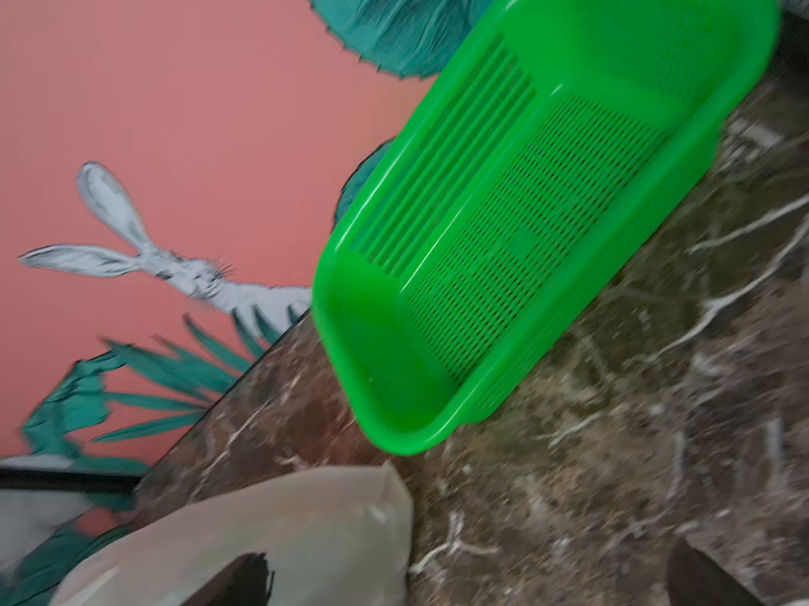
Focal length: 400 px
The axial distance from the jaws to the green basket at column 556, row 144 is 38.7 centimetres.
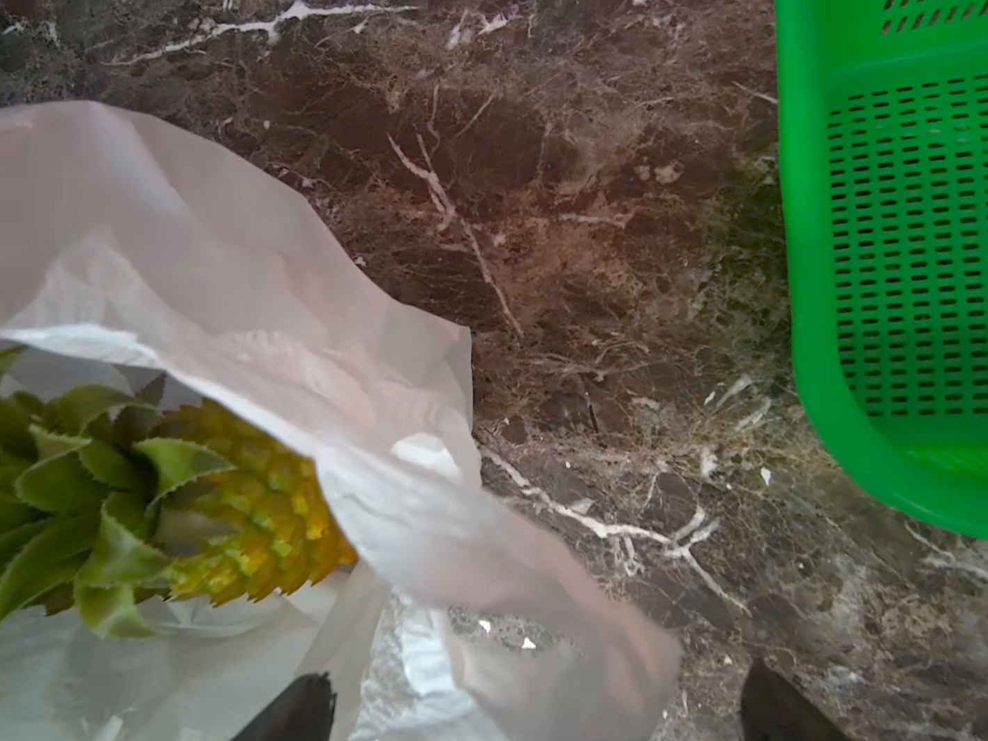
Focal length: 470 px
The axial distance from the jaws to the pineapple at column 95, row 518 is 6.7 centimetres.
